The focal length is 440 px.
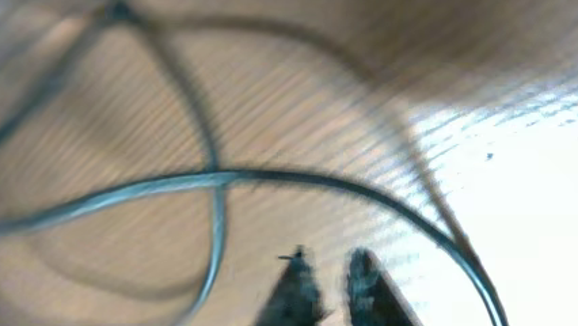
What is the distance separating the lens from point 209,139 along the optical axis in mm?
177

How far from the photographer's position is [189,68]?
16.9 centimetres

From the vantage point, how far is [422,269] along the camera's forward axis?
0.504 ft

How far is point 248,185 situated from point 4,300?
23.1cm

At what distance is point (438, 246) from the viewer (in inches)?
5.80

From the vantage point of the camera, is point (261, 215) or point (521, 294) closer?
point (521, 294)

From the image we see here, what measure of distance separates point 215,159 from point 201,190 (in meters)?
0.018

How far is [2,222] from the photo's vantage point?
274 millimetres

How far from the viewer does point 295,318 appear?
0.239 ft

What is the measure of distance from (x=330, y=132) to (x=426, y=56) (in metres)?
0.042

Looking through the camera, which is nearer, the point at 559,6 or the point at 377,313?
the point at 377,313

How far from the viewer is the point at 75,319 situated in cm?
27.5

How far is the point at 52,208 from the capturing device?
24.5 centimetres

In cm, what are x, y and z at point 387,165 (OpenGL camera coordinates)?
(3.3, -0.1, -14.5)

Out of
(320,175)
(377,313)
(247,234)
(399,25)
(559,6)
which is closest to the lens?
(377,313)

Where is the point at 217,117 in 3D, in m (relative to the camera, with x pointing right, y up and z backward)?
(-0.027, 0.018, -0.171)

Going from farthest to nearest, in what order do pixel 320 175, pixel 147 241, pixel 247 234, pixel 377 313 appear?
pixel 147 241
pixel 247 234
pixel 320 175
pixel 377 313

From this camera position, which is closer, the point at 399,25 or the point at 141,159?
the point at 399,25

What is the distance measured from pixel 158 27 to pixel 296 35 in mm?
59

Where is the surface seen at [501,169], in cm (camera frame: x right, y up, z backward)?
(6.4, -0.2, -12.9)

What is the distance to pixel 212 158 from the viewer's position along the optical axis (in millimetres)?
180

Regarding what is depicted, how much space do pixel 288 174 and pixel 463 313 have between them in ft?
0.256
